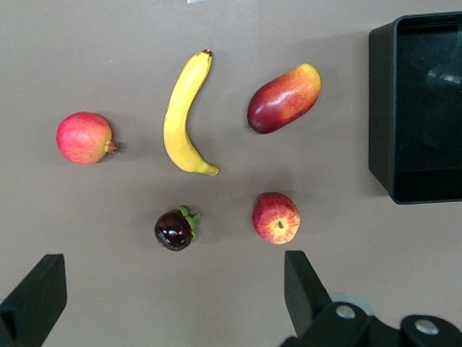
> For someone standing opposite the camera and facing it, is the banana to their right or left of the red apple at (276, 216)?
right
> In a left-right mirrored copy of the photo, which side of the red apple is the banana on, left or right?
right
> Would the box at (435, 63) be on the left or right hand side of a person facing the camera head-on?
left
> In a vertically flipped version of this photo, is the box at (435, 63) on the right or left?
right
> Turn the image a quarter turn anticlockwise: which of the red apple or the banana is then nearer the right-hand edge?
the red apple
